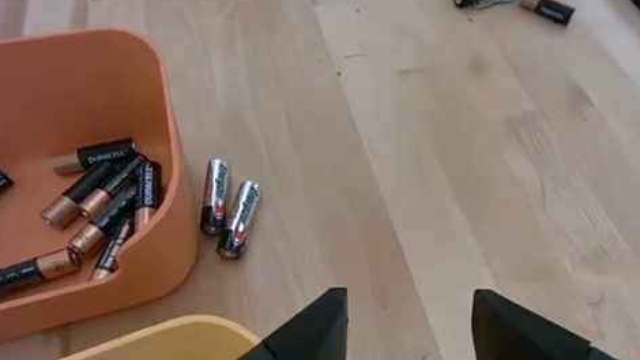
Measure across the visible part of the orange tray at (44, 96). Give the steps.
Physical span ~ 15.0 cm
Opposite edges: (29, 40), (69, 322)
Span in pixels = sqrt((69 - 29)**2 + (322 - 40)**2) = 285 px
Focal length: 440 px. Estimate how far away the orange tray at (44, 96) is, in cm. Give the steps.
Depth = focal length * physical span / span in pixels = 440 * 15.0 / 285 = 23.2 cm
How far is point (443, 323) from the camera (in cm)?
24.5
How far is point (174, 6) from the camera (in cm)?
38.1
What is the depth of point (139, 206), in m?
0.26
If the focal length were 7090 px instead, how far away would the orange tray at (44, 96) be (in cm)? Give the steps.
Depth = focal length * physical span / span in pixels = 7090 * 15.0 / 285 = 373.2 cm
